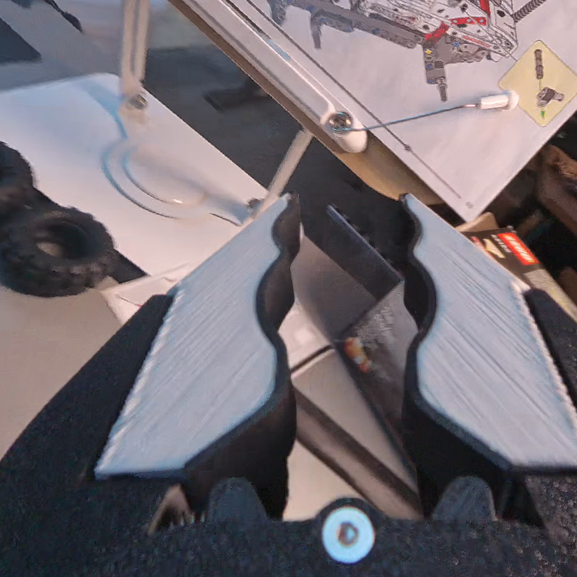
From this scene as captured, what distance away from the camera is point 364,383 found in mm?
349

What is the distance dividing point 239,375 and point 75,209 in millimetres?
245

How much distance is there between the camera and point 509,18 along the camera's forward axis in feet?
0.68

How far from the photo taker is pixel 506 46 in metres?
0.21

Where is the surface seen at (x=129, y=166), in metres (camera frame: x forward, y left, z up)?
(0.351, 0.116, 0.094)

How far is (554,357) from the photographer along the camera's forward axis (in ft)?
0.25

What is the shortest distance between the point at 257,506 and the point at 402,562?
0.066ft

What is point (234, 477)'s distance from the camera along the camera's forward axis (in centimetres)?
7.2

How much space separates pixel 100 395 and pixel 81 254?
22.8 cm

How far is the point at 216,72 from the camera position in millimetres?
1968

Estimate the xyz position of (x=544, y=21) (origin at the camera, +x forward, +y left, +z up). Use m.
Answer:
(0.204, -0.132, 0.139)

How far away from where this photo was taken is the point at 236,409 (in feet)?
0.24

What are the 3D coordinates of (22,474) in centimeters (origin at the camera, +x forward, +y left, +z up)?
(7.0, 3.5, -2.4)

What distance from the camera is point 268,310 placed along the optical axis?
3.74 inches

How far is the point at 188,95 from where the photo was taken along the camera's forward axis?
1744 mm
